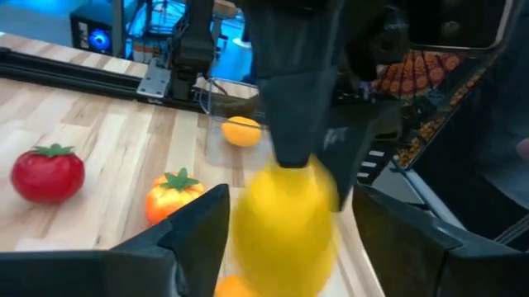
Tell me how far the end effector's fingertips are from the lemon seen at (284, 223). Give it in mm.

About 10 mm

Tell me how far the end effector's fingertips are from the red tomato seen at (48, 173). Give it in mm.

About 320 mm

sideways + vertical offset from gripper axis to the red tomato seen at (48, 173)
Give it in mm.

Left by 258 mm / down by 70 mm

